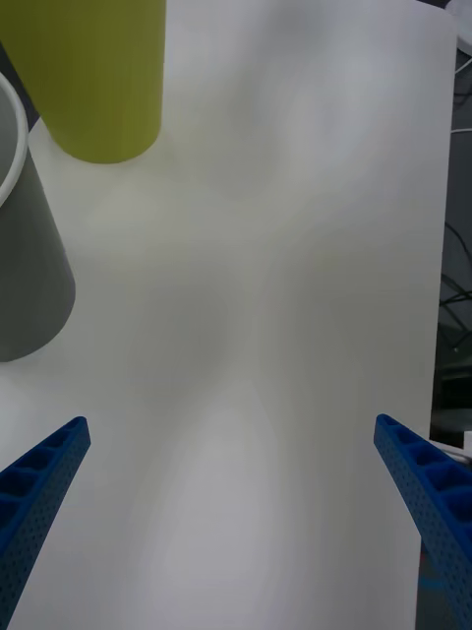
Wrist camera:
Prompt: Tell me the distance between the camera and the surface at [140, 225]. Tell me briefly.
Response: The camera depth at the surface at [140, 225] is 50.1 cm.

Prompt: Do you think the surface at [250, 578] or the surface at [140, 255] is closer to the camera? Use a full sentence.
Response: Comparing the surface at [250, 578] with the surface at [140, 255], the nearer to the camera is the surface at [250, 578].

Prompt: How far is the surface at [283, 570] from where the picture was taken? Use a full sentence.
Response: The surface at [283, 570] has a depth from the camera of 38.4 cm.

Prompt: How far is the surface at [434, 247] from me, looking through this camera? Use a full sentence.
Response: The estimated depth of the surface at [434, 247] from the camera is 55.1 cm.

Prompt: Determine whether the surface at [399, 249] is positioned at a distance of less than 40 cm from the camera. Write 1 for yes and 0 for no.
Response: 0

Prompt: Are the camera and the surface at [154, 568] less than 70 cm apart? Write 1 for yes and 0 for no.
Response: 1

